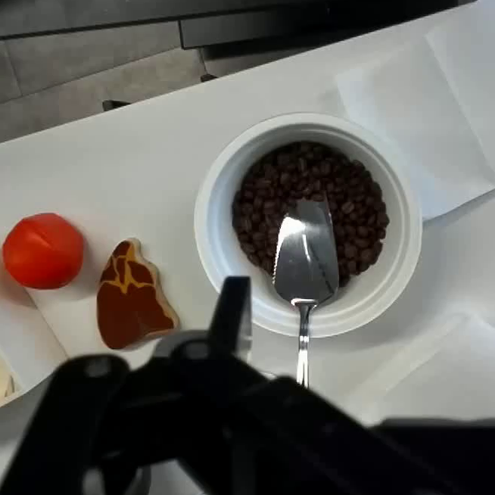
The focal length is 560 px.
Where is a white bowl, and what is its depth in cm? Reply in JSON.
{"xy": [371, 291], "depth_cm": 39.0}
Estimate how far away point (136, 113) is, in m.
0.432
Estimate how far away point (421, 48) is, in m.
0.384
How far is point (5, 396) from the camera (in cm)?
43.4
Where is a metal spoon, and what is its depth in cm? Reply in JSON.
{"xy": [307, 272], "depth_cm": 40.2}
